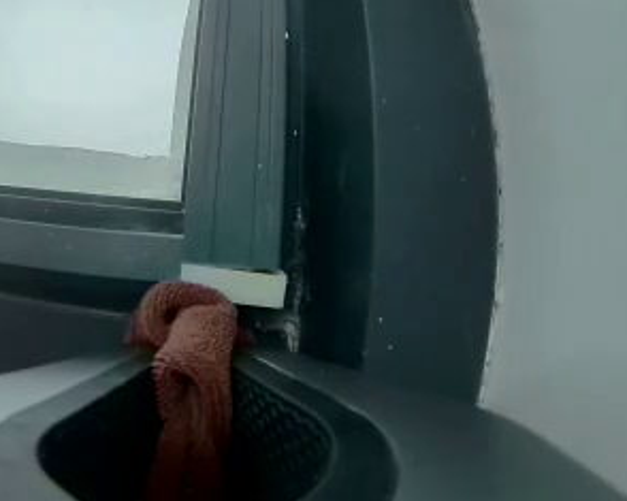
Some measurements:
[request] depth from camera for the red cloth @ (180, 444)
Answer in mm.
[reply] 96 mm.
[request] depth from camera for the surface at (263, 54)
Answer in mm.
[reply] 95 mm.
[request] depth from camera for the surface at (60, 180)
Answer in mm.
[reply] 142 mm.
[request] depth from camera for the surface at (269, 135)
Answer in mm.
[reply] 97 mm.
